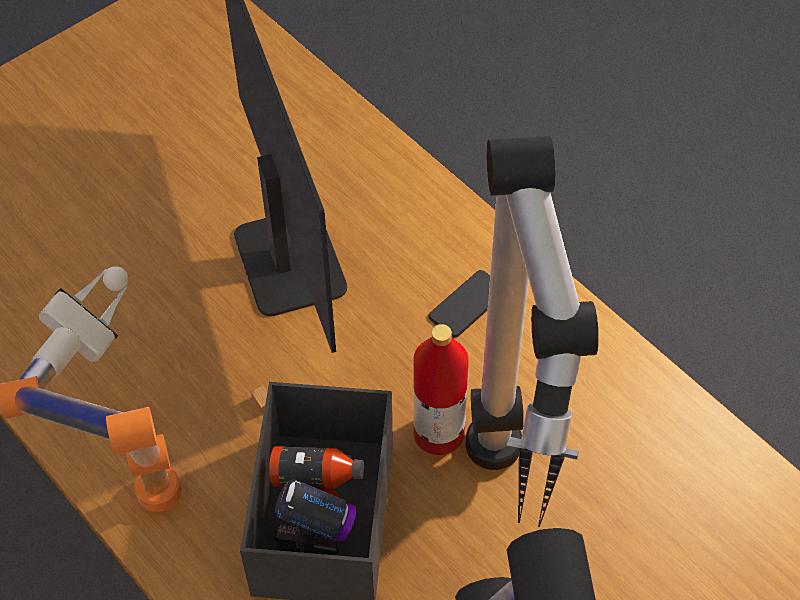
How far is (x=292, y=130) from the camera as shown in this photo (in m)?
2.143

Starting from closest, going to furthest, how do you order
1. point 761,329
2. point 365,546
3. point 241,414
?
point 365,546, point 241,414, point 761,329

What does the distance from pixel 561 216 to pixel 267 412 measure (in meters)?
1.568

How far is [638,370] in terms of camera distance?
2504 mm

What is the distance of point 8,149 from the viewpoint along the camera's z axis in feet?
9.229

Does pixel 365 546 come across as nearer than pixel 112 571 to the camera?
Yes

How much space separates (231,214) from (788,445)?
1.423 metres

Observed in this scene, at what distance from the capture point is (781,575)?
7.475 feet

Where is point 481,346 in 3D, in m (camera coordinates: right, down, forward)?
(0.146, 0.083, 2.536)

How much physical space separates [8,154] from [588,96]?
1707 mm

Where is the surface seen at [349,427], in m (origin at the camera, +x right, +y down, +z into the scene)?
(-0.085, 0.215, 2.384)

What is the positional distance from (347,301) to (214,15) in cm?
80.6

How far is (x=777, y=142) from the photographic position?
3783 mm

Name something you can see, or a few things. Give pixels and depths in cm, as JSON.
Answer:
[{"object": "ball", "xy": [115, 278], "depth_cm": 243.7}]

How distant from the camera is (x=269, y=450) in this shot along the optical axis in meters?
2.316

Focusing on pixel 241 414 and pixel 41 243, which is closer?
pixel 241 414

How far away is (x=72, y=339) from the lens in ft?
7.616

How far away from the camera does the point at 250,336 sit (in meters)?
2.552
